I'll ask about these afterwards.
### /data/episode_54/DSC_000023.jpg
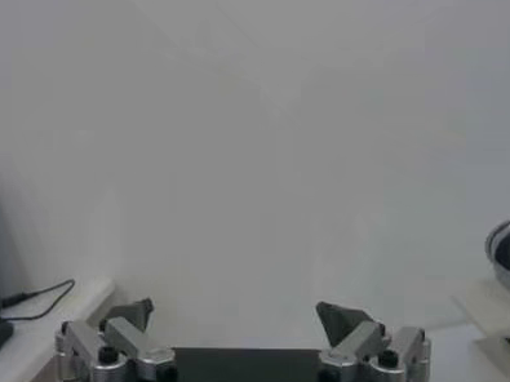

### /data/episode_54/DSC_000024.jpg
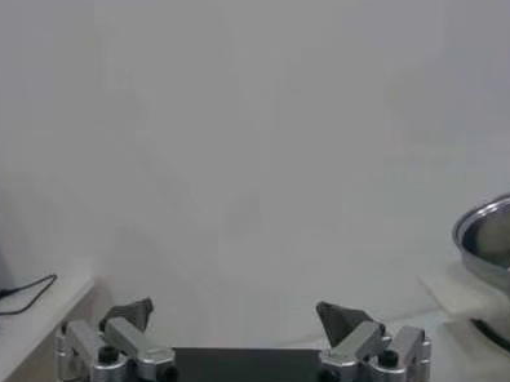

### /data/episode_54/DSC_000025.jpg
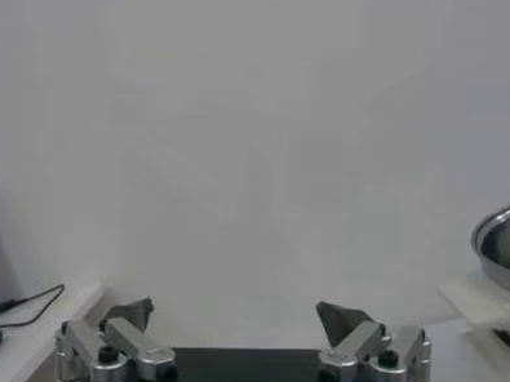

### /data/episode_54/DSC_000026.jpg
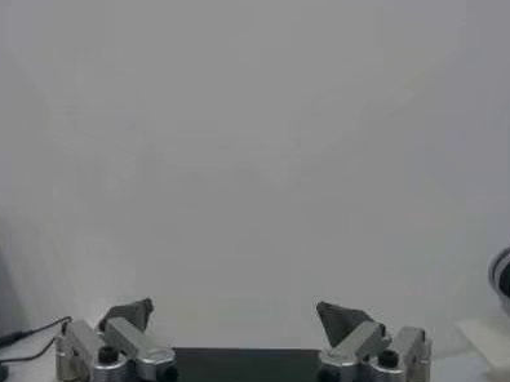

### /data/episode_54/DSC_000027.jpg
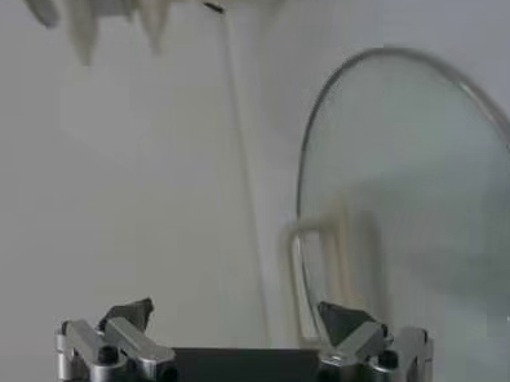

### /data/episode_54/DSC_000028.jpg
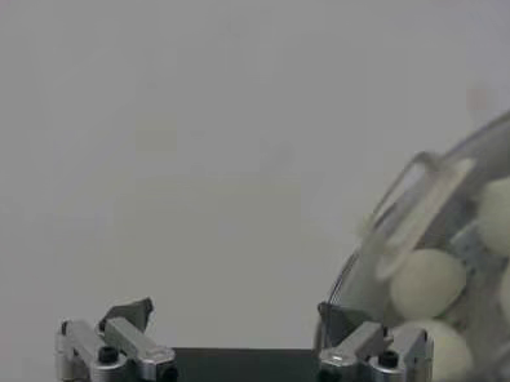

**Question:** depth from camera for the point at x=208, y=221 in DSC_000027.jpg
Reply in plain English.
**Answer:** Relative to the camera, the point at x=208, y=221 in DSC_000027.jpg sits at a depth of 63.4 cm.

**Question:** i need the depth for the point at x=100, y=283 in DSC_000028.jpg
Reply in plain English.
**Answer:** Relative to the camera, the point at x=100, y=283 in DSC_000028.jpg sits at a depth of 60.9 cm.

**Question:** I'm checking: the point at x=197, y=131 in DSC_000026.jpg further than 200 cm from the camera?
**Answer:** no

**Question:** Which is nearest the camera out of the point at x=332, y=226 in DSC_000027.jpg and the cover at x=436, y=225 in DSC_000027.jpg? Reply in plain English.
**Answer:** Between the point at x=332, y=226 in DSC_000027.jpg and the cover at x=436, y=225 in DSC_000027.jpg, the one closer to the camera is the cover at x=436, y=225 in DSC_000027.jpg.

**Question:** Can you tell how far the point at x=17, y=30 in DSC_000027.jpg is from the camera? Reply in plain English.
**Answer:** The distance between the lens and the point at x=17, y=30 in DSC_000027.jpg is 59.8 cm.

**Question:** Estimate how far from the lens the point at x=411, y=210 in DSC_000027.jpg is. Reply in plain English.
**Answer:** The point at x=411, y=210 in DSC_000027.jpg lies at roughly 26.4 cm from the camera.

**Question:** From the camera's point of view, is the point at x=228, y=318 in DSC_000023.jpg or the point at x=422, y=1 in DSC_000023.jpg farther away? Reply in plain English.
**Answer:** Measured from the camera, the farther of the point at x=422, y=1 in DSC_000023.jpg and the point at x=228, y=318 in DSC_000023.jpg is the point at x=228, y=318 in DSC_000023.jpg.

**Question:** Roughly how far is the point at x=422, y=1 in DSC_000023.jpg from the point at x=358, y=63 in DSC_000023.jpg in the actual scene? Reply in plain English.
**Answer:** The segment joining the point at x=422, y=1 in DSC_000023.jpg and the point at x=358, y=63 in DSC_000023.jpg has a length of 11.8 cm.

